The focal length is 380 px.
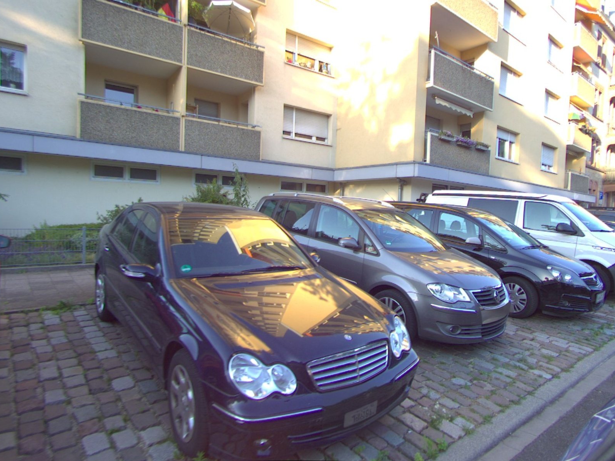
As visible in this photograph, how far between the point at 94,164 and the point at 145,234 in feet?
30.2

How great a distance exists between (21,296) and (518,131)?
20.3 meters

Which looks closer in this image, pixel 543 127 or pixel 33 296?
pixel 33 296

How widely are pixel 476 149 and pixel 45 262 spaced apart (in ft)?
48.1

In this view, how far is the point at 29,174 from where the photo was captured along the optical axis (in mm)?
10179

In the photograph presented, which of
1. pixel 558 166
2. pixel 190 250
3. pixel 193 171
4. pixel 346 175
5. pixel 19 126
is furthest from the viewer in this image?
pixel 558 166

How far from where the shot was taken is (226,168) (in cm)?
1263

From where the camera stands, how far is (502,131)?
57.9 ft

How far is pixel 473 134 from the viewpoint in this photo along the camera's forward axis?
16.6 metres

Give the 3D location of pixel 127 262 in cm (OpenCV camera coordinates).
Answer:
(-166, 28, 348)

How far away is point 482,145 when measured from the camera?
15127 millimetres

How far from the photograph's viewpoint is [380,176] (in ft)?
45.3

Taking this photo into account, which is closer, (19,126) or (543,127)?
(19,126)

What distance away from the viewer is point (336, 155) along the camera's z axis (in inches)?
638

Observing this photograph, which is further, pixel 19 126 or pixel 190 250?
pixel 19 126

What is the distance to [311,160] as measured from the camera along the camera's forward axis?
1553cm

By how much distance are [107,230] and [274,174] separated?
10.1 meters

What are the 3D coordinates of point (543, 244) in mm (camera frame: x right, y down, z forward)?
(3955, 227, 6487)

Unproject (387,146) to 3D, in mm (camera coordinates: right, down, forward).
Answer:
(2941, -2979, 14140)

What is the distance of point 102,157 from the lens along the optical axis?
10.5 metres

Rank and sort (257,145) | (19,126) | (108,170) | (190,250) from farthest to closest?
(257,145) → (108,170) → (19,126) → (190,250)

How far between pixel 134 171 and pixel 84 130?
1778 millimetres

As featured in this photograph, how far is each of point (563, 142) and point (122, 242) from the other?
2499 cm
